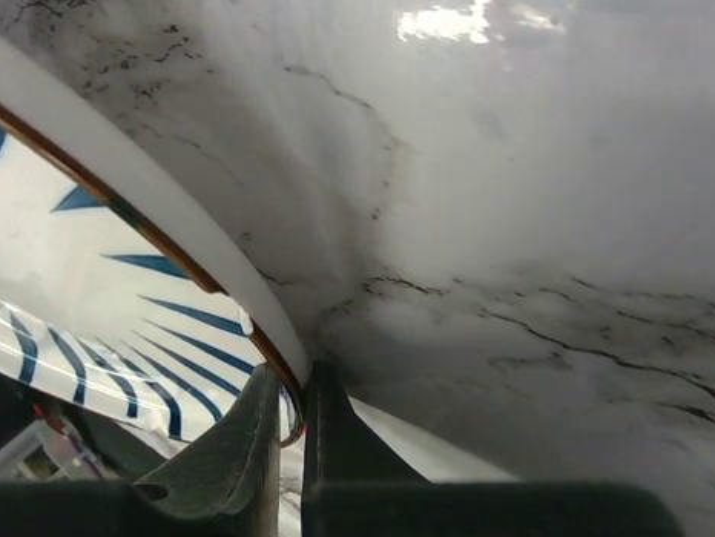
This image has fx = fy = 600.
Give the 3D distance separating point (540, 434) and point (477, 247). 42 millimetres
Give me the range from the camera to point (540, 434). 111 millimetres
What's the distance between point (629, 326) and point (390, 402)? 66 millimetres
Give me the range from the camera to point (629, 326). 84 millimetres
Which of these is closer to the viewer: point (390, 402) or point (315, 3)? point (315, 3)
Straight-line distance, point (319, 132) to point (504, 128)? 33 millimetres
